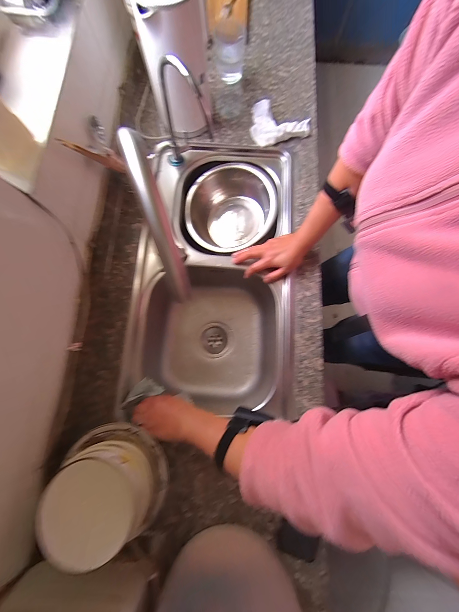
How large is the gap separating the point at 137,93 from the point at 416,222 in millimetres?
889

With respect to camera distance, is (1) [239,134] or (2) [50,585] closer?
(2) [50,585]

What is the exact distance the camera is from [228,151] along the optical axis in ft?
2.26

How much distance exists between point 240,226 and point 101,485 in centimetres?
99.3

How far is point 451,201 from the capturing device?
0.619 ft

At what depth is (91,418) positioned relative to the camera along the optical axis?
0.52m

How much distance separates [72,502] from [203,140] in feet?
2.88

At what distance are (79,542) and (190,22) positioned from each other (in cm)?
94.9

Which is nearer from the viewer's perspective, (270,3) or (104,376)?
(104,376)

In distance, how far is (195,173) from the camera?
2.274ft

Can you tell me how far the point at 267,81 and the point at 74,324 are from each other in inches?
35.91

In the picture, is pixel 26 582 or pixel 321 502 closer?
pixel 321 502

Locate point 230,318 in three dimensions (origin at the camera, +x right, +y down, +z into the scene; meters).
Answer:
(0.004, 0.041, 0.757)

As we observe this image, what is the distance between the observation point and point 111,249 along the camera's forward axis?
0.60 meters

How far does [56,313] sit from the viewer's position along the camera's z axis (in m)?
0.51

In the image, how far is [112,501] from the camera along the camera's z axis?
0.37m

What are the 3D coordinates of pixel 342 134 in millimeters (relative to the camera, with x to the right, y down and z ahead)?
(953, -1448, 1969)

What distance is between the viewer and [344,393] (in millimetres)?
1162

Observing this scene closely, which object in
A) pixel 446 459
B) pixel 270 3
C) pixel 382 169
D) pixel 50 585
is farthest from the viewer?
pixel 270 3

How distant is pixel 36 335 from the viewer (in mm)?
504

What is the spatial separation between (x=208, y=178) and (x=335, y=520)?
76.8cm

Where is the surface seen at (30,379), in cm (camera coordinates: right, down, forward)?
(-42.7, 15.9, 50.2)

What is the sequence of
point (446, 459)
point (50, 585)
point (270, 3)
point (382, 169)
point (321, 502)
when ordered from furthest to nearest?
point (270, 3), point (50, 585), point (382, 169), point (321, 502), point (446, 459)
